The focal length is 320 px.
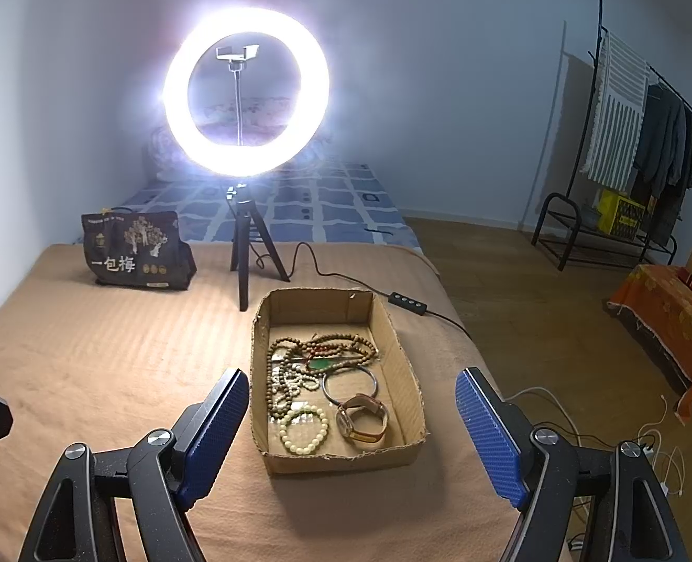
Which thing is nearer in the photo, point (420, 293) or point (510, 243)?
point (420, 293)

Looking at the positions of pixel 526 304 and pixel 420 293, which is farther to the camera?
pixel 526 304

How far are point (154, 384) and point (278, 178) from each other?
1.02 m

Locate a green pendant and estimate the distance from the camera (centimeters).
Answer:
(325, 365), 42.2 centimeters

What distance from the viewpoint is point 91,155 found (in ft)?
2.36

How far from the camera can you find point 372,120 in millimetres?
1581

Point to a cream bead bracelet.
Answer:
(304, 430)

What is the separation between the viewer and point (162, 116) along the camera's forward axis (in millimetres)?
1141

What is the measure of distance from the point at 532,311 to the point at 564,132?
1372 mm

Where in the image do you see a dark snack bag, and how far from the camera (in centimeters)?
(136, 252), 50.4 centimeters

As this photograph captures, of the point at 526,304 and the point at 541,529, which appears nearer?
the point at 541,529

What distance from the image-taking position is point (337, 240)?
0.79 metres

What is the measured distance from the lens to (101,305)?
0.47 m

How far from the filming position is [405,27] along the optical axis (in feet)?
4.22

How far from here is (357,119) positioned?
1572 mm

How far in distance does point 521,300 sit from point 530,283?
199 millimetres

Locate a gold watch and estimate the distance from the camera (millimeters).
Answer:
[364, 422], 350 millimeters

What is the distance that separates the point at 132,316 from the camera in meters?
0.46

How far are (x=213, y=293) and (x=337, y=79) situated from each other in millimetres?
1409

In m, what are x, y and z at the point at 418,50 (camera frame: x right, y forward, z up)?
(0.376, 1.362, 1.231)

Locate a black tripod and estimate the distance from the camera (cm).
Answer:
[243,264], 51.6 cm

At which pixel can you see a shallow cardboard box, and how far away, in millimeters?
(409, 388), 348 millimeters

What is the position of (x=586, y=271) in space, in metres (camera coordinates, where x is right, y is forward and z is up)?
(1.441, 1.543, 0.062)
